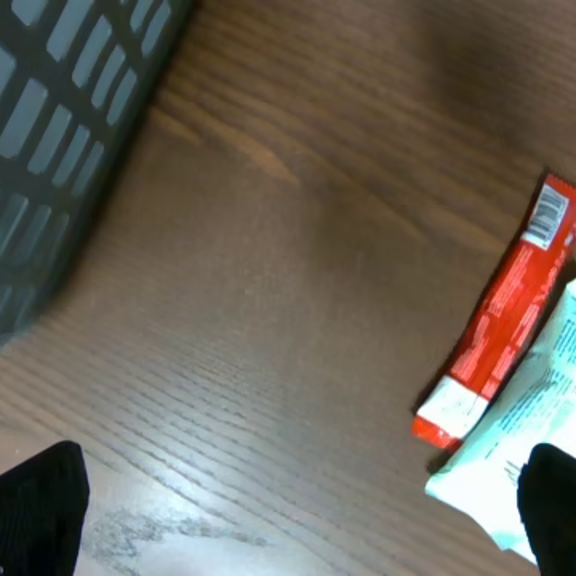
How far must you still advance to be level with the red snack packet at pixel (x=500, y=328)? 16.2 centimeters
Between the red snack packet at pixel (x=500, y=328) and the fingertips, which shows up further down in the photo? the fingertips
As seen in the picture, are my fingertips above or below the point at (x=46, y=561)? above
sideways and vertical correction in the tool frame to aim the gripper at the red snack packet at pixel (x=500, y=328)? 10.4 centimeters to the right / 6.5 centimeters down
